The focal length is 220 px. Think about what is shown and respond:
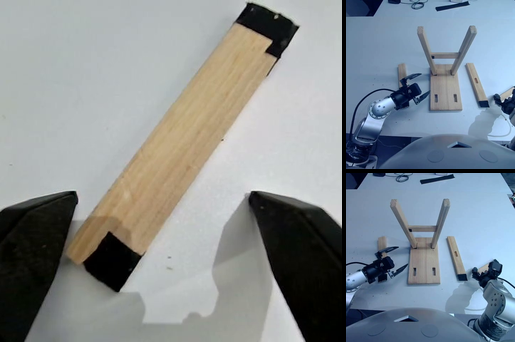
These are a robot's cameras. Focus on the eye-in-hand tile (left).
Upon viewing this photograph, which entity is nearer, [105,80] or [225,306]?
[225,306]

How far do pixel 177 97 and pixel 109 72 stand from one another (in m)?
0.040

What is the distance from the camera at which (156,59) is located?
122 millimetres

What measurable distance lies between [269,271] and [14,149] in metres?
0.135

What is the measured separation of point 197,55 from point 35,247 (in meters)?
0.118

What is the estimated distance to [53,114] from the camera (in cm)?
11.5

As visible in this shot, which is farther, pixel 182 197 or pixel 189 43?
pixel 189 43

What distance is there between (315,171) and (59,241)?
0.119 metres

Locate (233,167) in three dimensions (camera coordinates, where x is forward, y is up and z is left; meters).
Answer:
(0.105, 0.001, -0.031)

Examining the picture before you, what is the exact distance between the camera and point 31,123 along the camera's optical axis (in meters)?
0.114

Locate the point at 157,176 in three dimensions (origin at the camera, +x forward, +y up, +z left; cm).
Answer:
(9.3, -0.2, 0.6)

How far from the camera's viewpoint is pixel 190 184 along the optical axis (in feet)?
0.309

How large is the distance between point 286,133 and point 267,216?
51mm

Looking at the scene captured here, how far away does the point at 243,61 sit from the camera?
106 millimetres

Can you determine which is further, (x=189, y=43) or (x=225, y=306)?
(x=189, y=43)

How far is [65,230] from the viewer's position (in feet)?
0.284

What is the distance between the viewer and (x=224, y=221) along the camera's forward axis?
0.099 m

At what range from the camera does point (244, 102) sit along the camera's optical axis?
102mm

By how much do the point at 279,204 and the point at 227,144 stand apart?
0.042 meters

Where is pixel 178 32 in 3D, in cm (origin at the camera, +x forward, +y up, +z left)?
(12.5, 7.7, -0.4)

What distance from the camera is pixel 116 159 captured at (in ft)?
0.356
